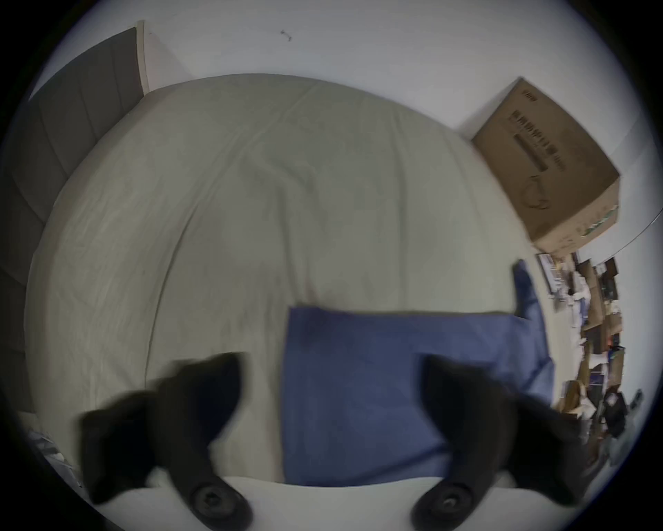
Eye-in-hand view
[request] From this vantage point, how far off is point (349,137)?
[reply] 33.8 centimeters
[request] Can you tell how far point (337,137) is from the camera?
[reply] 32.7 centimeters
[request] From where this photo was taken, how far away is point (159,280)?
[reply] 16.2 centimeters
